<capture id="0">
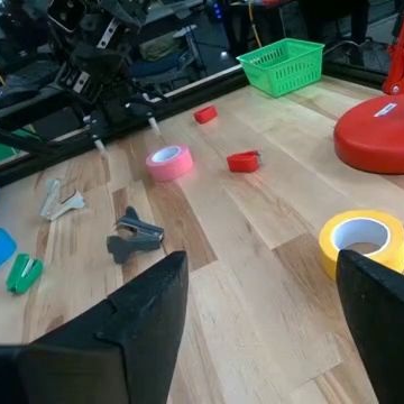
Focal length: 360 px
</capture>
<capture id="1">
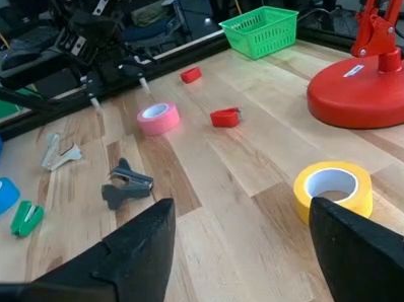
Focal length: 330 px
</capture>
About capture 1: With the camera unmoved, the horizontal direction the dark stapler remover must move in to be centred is right.
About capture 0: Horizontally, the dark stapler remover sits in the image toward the left.
